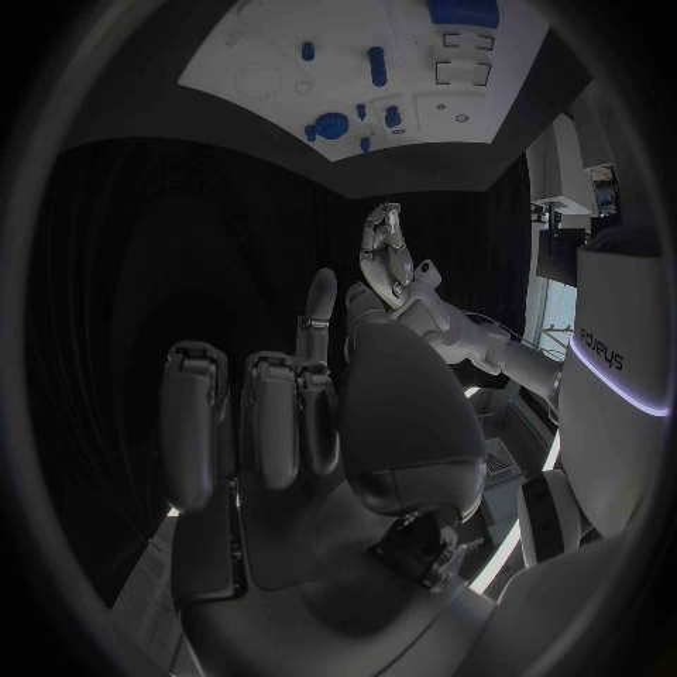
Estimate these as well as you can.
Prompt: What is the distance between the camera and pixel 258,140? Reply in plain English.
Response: The scene depth at pixel 258,140 is 28 centimetres.

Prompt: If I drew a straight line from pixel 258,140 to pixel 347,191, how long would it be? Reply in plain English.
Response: From pixel 258,140 to pixel 347,191 it is 48 centimetres.

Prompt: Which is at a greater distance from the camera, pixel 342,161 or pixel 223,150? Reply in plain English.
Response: As for pixel 342,161 and pixel 223,150, the farther away is pixel 342,161.

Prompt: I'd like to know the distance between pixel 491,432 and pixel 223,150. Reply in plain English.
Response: The straight-line distance between pixel 491,432 and pixel 223,150 is 353 centimetres.

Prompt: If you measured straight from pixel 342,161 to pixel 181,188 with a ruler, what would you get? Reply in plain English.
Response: The actual distance between pixel 342,161 and pixel 181,188 is close to 39 centimetres.

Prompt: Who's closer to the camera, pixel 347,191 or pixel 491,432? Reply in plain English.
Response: Of pixel 347,191 and pixel 491,432, nearest the camera position is pixel 347,191.

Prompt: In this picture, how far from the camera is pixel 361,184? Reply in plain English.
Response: The camera is separated from pixel 361,184 by 61 centimetres.

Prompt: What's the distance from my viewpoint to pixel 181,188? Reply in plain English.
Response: Relative to the camera, pixel 181,188 sits at a depth of 23 centimetres.

